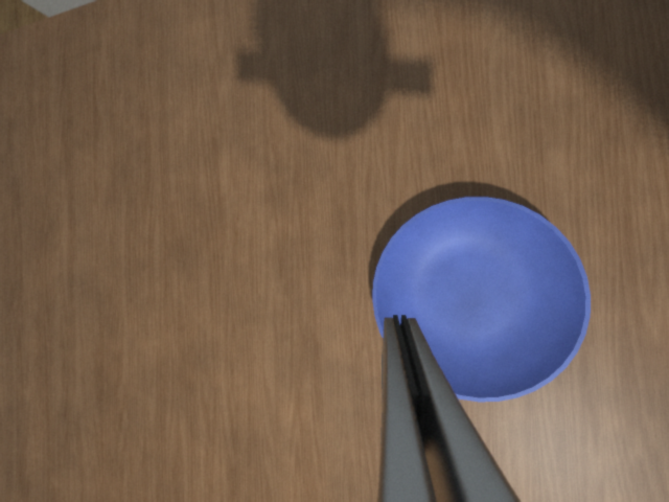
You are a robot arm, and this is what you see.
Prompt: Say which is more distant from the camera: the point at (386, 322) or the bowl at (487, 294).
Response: the bowl at (487, 294)

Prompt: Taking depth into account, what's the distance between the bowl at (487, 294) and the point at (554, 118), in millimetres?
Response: about 147 mm

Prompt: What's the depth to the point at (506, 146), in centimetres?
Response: about 30.3 cm

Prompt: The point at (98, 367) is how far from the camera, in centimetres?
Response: about 43.0 cm

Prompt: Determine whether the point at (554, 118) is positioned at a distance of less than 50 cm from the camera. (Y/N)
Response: Y

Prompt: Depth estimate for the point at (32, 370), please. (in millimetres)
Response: about 463 mm

